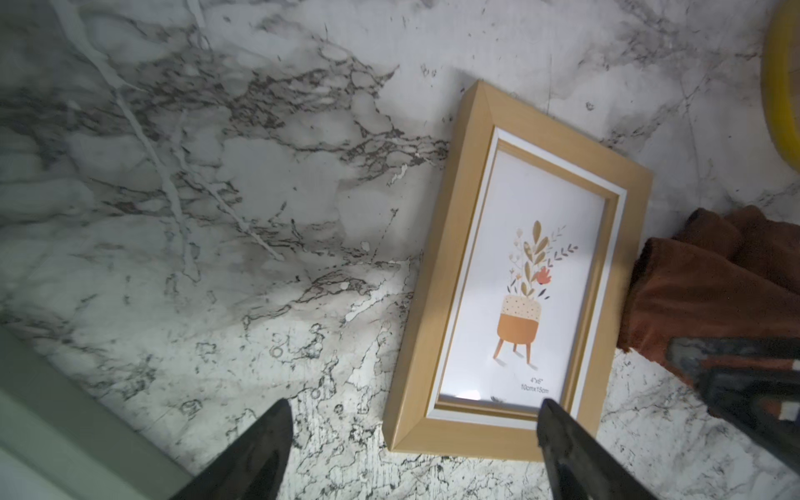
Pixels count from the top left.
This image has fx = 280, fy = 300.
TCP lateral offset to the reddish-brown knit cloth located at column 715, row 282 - Right: 204 mm.
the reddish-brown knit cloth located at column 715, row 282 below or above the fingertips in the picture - Above.
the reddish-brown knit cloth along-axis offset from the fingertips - 94 mm.
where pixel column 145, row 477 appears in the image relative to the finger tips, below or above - Below.
